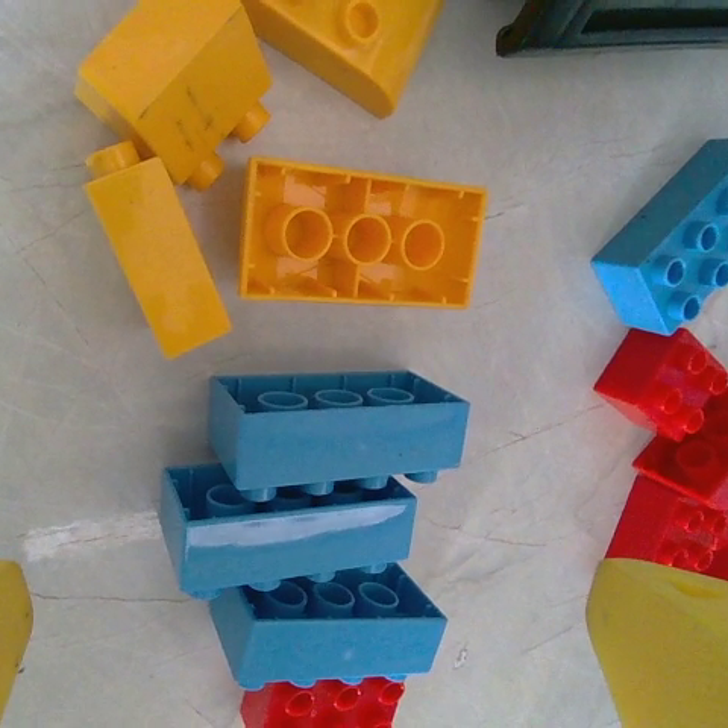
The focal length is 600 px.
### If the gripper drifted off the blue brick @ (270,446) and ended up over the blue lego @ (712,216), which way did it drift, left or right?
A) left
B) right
B)

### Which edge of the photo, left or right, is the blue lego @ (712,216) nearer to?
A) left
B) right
B)

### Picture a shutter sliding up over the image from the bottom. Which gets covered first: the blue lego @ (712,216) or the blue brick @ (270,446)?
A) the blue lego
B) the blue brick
B)

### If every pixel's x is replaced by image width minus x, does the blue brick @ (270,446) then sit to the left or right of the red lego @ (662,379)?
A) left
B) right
B)

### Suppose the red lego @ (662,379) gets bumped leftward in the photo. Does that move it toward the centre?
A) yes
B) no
A)

